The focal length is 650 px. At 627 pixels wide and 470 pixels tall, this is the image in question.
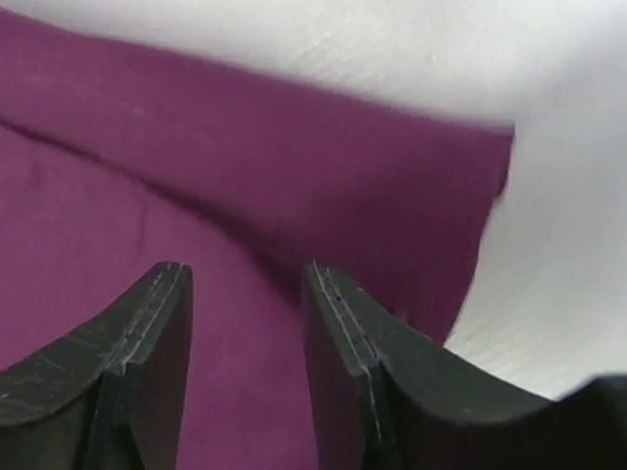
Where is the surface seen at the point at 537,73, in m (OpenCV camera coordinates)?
(0.081, -0.059, 0.242)

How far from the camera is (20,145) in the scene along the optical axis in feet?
0.811

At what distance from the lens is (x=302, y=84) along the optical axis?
0.248 meters

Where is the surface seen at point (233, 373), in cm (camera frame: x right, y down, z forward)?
(-3.1, 5.2, 24.7)

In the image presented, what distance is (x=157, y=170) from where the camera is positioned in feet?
0.791

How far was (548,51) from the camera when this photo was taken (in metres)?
0.240

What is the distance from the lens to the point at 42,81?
0.775 feet

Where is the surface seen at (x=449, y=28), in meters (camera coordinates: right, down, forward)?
(0.051, -0.077, 0.244)

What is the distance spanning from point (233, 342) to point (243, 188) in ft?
0.190

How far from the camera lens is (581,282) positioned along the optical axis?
252 millimetres

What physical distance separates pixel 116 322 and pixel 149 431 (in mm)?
18

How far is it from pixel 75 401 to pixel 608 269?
225mm

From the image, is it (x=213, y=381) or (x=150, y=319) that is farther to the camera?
(x=213, y=381)

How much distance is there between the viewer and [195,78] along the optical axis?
23.9 centimetres

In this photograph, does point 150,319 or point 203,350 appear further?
point 203,350

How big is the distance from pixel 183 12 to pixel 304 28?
5.2cm

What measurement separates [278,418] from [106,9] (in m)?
0.182

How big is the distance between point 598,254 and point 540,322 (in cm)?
3.3

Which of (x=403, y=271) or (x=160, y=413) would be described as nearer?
(x=160, y=413)

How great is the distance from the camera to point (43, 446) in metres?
0.053

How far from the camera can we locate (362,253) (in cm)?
24.4
